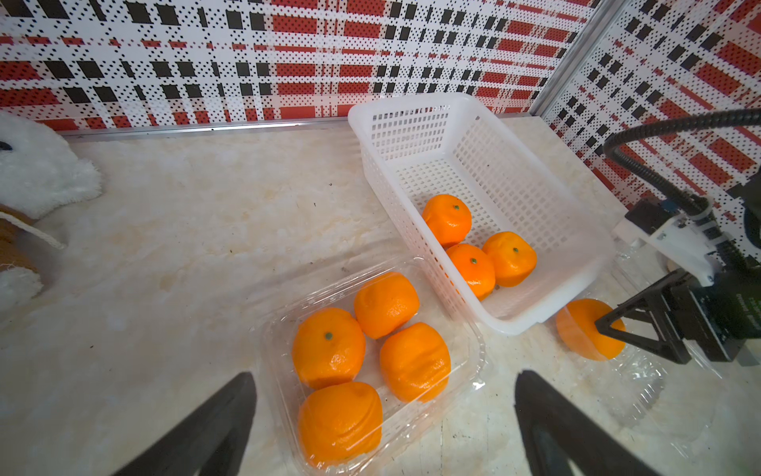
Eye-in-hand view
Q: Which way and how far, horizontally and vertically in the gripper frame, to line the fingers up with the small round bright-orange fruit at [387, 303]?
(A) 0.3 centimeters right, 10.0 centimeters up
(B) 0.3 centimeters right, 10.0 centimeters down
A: B
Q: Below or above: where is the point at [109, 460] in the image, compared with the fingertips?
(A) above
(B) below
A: B
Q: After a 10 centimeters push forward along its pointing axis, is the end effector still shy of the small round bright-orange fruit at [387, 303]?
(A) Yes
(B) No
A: A
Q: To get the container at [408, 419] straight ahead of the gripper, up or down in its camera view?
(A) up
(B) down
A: B
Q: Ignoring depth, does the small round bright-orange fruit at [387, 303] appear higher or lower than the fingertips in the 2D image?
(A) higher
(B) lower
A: A
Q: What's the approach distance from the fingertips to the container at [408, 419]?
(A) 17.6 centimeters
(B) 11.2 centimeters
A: B
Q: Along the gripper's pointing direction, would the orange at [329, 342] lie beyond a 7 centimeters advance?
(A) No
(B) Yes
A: B
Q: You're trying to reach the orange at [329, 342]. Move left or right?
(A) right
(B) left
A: B
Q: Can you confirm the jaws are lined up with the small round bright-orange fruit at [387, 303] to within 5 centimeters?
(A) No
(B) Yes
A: A
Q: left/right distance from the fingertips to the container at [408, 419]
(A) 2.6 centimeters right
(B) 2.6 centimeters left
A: A
